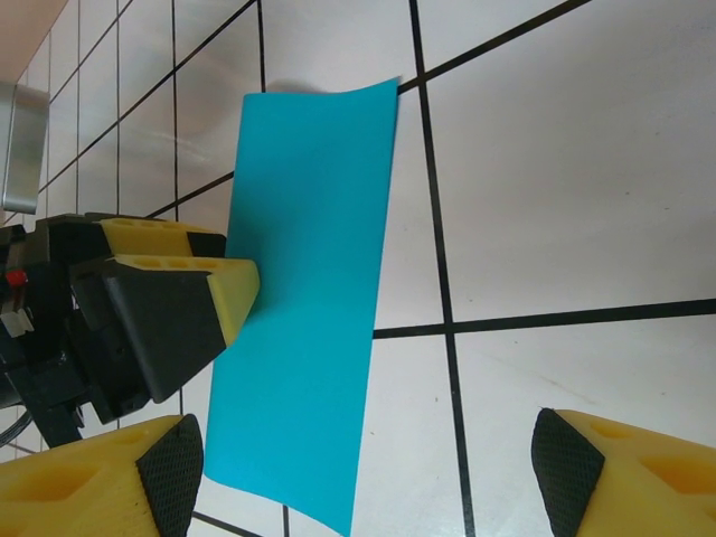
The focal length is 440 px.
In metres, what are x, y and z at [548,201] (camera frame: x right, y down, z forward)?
(0.062, -0.023, 0.143)

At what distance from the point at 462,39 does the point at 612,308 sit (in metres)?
0.112

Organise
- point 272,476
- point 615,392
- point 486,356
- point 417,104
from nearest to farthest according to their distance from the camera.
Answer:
point 615,392 < point 486,356 < point 417,104 < point 272,476

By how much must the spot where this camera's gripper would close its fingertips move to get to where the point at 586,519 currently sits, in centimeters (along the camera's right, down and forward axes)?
(3.6, 0.7, -2.0)

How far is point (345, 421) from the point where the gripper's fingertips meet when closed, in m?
0.106

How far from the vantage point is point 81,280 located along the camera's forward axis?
0.512 feet

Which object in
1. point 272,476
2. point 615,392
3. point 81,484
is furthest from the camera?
point 272,476

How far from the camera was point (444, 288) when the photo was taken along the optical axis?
0.166 m

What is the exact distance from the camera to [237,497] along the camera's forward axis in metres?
0.241

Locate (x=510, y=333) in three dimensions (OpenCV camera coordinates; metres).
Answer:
(0.052, 0.020, 0.149)

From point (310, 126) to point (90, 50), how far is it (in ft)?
1.208

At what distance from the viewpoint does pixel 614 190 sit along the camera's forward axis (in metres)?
0.131

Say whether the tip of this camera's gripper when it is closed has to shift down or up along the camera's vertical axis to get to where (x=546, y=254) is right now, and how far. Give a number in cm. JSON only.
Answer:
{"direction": "up", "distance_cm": 4.0}

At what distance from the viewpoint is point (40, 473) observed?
6.9 cm

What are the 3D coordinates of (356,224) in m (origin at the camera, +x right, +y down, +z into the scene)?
(-0.001, -0.022, 0.195)

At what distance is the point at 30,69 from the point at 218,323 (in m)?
0.629

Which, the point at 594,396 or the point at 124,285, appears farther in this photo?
the point at 124,285

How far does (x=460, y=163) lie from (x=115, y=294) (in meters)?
0.135

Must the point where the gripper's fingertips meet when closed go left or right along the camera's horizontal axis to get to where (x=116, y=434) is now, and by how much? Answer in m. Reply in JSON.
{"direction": "left", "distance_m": 0.046}

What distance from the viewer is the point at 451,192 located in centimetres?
16.6

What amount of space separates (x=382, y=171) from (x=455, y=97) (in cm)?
4.1

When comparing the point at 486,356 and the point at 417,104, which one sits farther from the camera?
the point at 417,104

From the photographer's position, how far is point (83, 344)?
6.49 inches

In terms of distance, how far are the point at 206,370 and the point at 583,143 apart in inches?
9.08

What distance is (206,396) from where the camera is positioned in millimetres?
266

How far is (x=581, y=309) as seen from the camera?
0.442 ft
